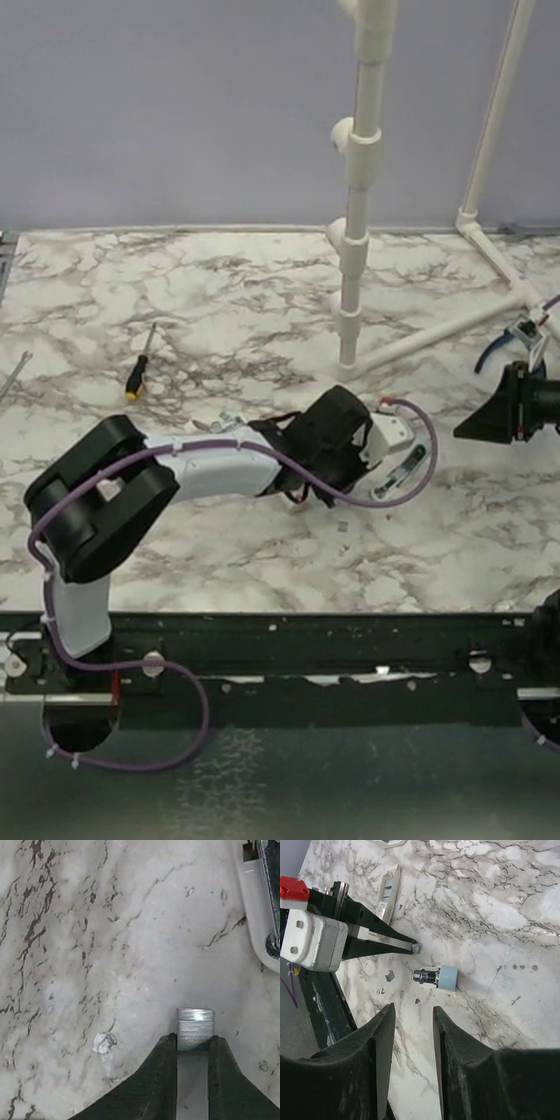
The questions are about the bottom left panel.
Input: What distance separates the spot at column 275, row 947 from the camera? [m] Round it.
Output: 0.13 metres
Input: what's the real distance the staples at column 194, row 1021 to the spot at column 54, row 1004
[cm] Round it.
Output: 5 centimetres
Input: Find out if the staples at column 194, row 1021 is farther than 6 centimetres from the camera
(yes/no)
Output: yes
